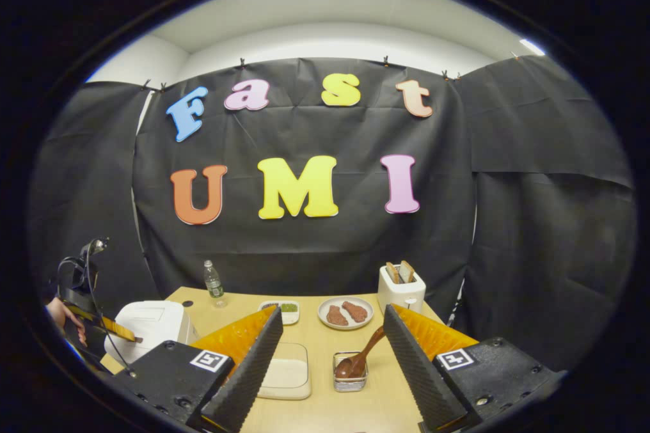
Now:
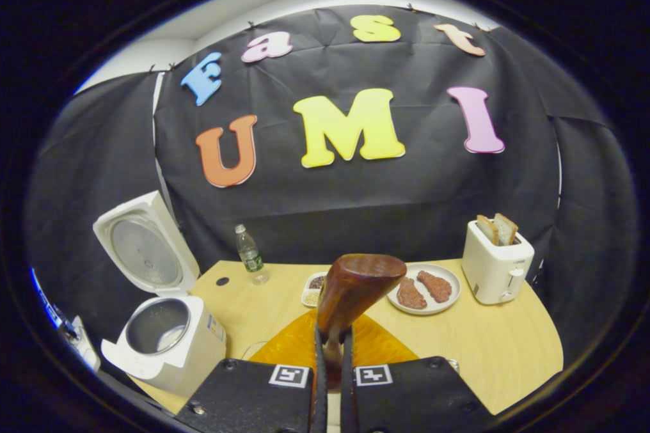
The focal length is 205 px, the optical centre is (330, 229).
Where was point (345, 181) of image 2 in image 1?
[291, 232]
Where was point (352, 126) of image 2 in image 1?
[301, 189]
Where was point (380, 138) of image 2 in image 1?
[320, 200]
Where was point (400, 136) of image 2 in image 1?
[336, 199]
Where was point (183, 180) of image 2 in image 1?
[154, 210]
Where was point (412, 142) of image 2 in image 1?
[344, 204]
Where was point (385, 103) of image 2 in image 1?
[329, 170]
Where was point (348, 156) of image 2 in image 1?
[294, 213]
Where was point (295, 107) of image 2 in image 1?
[259, 165]
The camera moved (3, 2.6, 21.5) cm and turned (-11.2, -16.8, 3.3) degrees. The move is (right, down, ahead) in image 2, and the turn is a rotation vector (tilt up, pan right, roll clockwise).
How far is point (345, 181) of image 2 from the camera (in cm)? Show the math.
Match in image 1: (291, 232)
Lens distortion: too large to triangulate
Depth ~ 68.3 cm
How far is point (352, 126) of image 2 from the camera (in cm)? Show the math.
Match in image 1: (301, 189)
Lens distortion: too large to triangulate
Depth ~ 62.0 cm
